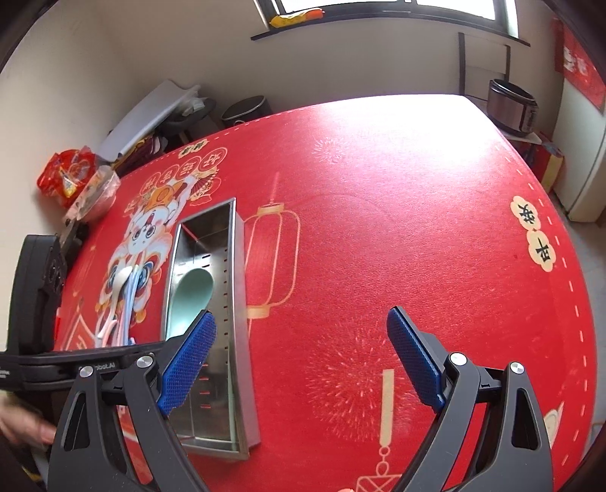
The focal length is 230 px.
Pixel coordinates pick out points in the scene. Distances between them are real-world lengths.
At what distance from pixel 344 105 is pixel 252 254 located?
0.383m

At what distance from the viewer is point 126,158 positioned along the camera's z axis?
28.51 inches

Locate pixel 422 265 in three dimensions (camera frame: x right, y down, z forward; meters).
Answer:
(0.123, 0.014, 0.212)

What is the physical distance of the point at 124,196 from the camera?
1.794 ft

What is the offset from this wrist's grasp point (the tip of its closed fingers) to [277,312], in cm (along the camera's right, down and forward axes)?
(-2.2, 2.5, 10.2)

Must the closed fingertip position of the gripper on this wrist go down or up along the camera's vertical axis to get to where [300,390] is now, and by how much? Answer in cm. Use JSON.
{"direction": "down", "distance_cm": 8.8}

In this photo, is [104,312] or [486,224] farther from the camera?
[104,312]

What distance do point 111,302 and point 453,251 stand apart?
0.510 metres

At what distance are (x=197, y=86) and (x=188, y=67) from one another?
5.49 inches

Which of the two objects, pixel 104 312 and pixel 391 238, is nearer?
pixel 391 238

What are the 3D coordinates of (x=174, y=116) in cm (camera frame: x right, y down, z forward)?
(-60.4, -65.7, 88.0)

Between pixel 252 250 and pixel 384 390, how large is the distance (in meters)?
0.212

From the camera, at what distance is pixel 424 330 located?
17.9 centimetres

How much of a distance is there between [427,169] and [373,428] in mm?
311

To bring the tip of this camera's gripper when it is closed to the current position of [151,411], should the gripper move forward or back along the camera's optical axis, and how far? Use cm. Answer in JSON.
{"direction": "back", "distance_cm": 8.1}

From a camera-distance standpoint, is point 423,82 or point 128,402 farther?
point 423,82

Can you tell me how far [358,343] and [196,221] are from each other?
0.829ft

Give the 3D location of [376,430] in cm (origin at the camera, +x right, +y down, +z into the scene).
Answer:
(6.5, 14.9, 14.5)

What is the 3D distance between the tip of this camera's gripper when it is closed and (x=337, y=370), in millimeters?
94

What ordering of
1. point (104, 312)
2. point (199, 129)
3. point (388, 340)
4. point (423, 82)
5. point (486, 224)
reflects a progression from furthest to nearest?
point (199, 129), point (423, 82), point (104, 312), point (486, 224), point (388, 340)

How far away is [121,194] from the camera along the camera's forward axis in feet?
1.862

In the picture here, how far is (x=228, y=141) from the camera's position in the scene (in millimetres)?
481

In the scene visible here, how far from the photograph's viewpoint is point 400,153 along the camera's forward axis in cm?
30.4

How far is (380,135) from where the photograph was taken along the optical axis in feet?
1.111

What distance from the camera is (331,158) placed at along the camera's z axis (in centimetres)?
33.7

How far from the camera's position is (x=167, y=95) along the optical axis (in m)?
0.902

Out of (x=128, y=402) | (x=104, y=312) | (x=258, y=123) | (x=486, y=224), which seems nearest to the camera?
(x=128, y=402)
